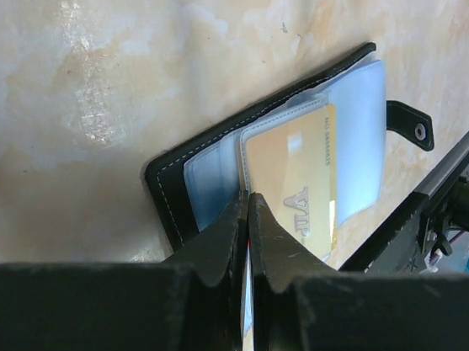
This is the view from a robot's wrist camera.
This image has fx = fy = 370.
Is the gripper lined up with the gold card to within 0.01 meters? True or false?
False.
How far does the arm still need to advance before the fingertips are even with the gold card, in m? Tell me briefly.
0.021 meters forward.
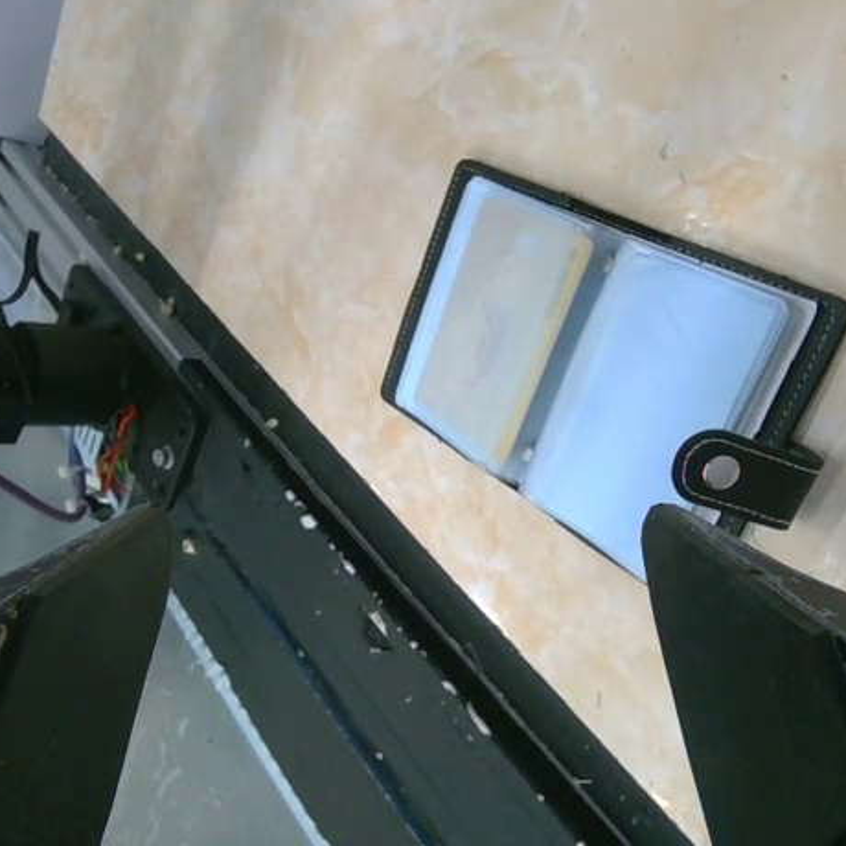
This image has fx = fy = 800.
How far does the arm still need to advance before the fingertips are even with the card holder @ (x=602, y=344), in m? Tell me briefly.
0.105 meters forward.
